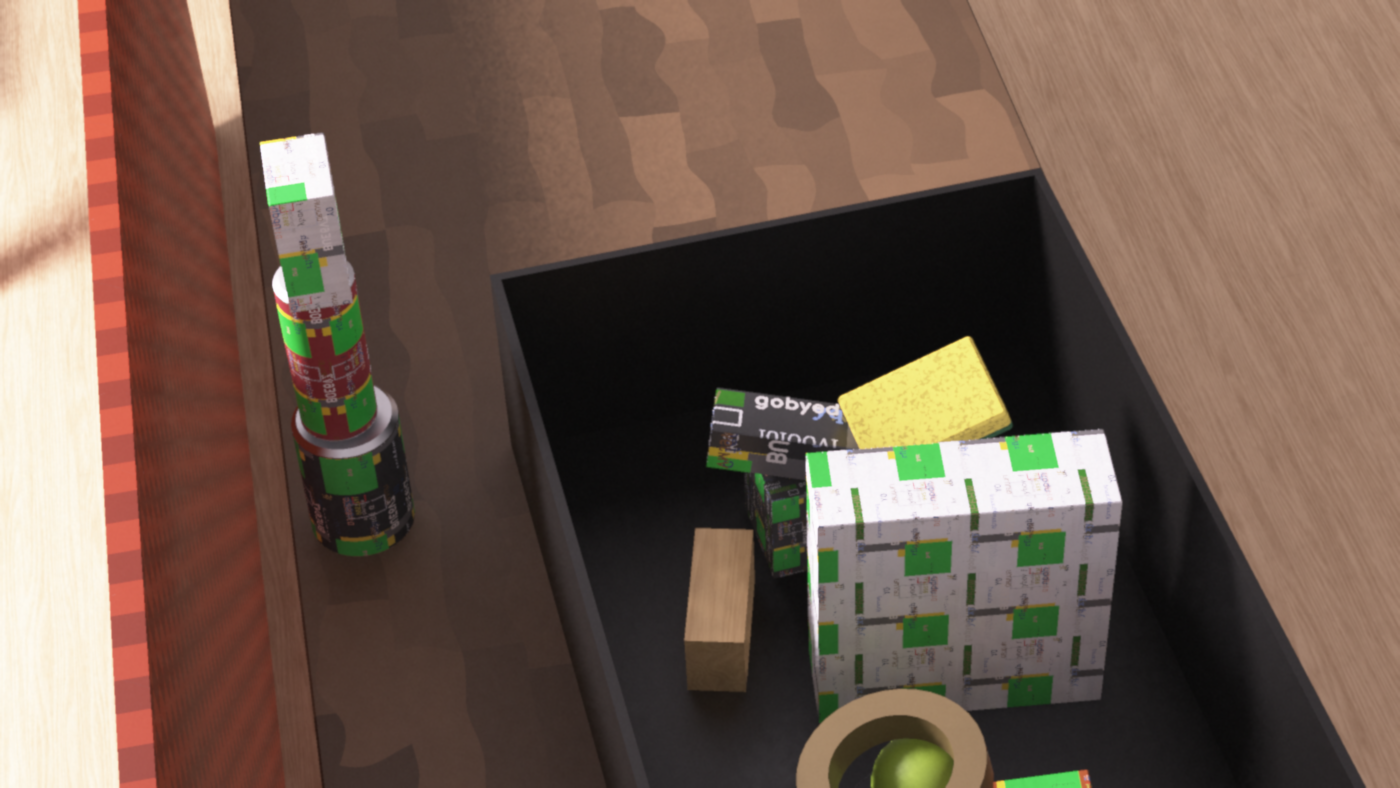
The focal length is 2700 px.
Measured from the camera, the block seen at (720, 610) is 1.80 metres away.
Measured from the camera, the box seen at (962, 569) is 1.69 metres away.
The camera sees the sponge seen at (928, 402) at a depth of 1.78 metres.
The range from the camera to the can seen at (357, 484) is 1.86 metres.
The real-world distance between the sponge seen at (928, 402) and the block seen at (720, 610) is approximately 0.20 metres.
